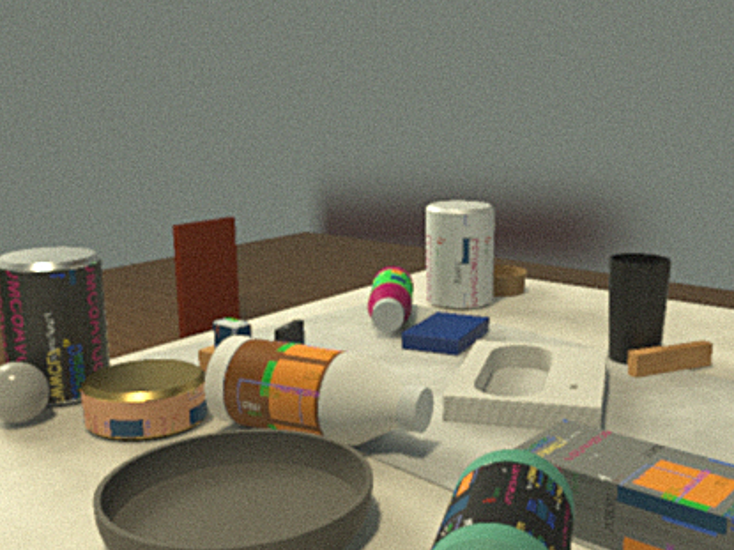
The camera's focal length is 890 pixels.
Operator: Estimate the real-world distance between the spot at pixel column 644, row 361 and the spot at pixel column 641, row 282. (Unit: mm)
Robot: 67 mm
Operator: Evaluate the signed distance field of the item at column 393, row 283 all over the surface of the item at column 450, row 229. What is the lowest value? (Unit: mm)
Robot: 19 mm
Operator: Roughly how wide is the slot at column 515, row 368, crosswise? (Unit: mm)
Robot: 53 mm
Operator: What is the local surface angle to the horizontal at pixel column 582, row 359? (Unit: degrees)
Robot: 0 degrees
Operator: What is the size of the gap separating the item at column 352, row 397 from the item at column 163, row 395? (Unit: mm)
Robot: 14 mm
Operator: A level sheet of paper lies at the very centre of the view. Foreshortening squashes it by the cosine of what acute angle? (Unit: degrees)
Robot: 78 degrees
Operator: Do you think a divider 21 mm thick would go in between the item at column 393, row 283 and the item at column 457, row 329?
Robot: No
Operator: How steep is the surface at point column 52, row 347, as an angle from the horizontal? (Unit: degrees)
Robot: 90 degrees
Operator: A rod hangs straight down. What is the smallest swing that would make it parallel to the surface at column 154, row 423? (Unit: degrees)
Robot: 0 degrees
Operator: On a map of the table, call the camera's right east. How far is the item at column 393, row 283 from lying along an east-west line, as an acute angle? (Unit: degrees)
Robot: 86 degrees
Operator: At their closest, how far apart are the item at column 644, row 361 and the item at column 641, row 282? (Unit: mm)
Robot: 9 mm
